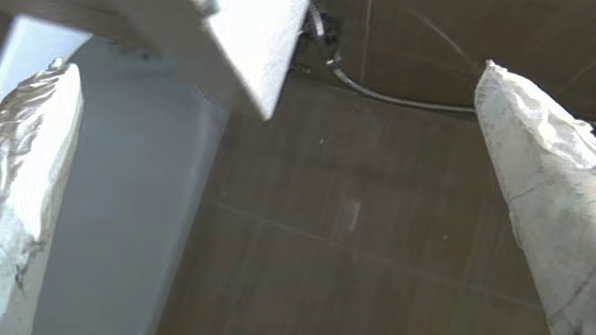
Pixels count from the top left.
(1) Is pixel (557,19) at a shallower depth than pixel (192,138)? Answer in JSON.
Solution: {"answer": true}
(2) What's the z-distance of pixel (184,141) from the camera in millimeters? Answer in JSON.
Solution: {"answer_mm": 1037}
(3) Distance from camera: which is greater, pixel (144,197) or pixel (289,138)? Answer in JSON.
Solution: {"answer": "pixel (289,138)"}
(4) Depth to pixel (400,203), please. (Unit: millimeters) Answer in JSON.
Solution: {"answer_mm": 1176}
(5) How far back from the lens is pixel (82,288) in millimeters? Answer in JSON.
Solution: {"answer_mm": 922}
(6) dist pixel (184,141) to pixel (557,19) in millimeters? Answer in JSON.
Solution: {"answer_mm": 629}
